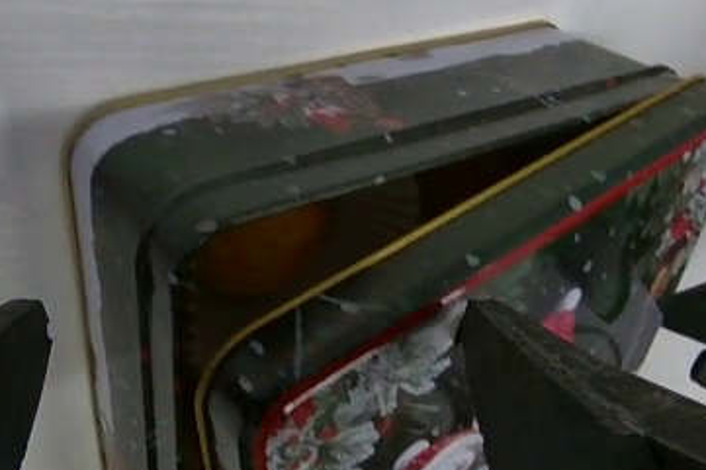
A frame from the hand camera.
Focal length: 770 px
The lid at pixel (435, 433) lies at roughly 0.18 meters from the camera.
The TCP must translate sideways to align with the lid at pixel (435, 433), by 0.04 meters to the right.
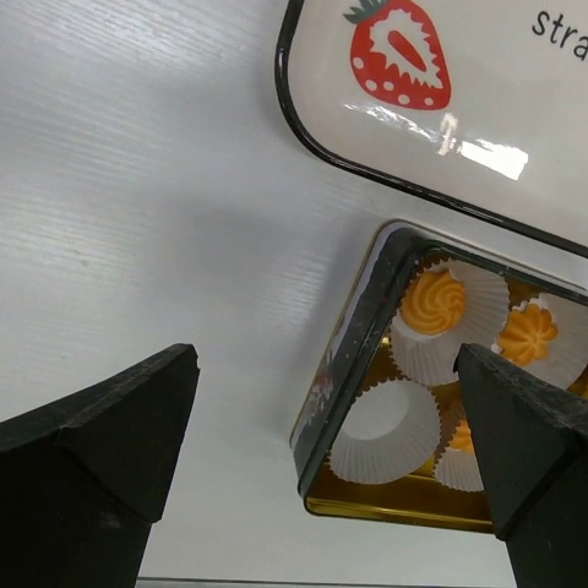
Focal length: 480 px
The tray at pixel (526, 112) lies at roughly 0.26 meters from the camera.
The TCP must translate sideways to align with the empty cup at pixel (384, 422), by 0.03 meters to the right.
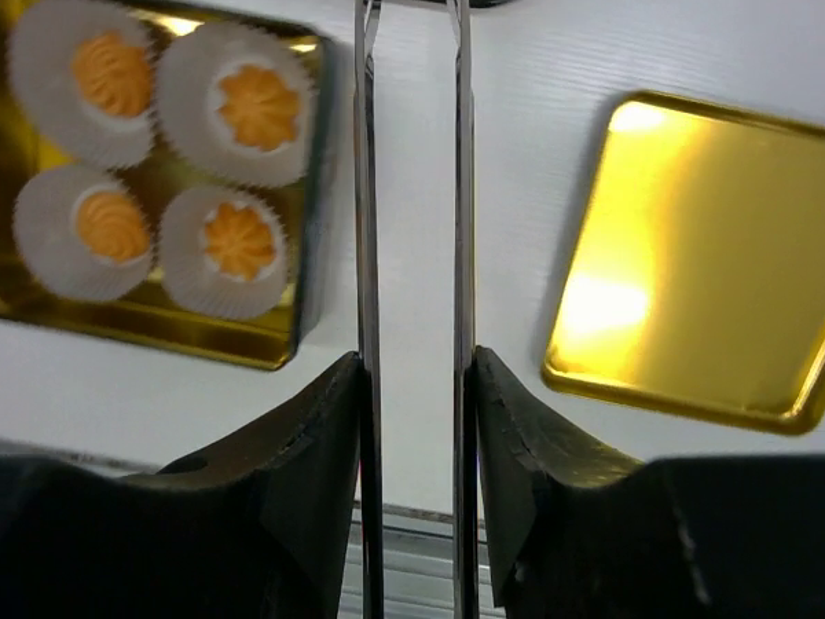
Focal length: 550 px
The gold tin at pixel (175, 333) lies at roughly 0.29 meters from the camera.
The TCP must translate sideways to align with the gold tin at pixel (175, 333), by 0.14 meters to the left.
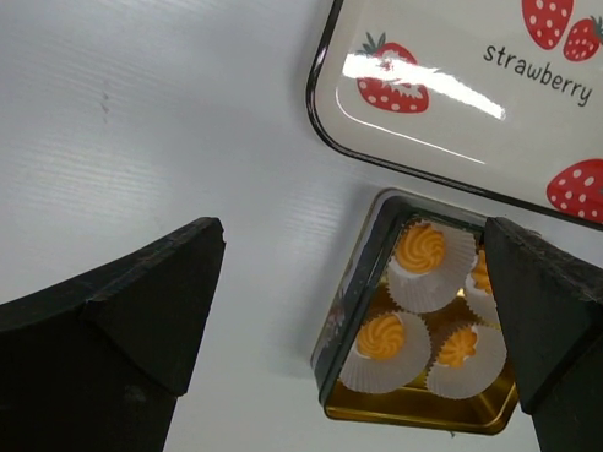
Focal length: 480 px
The white cup at pixel (432, 283) lies at roughly 0.39 meters from the camera.
The TCP must translate sideways to align with the white cup at pixel (432, 283), by 0.06 meters to the right.
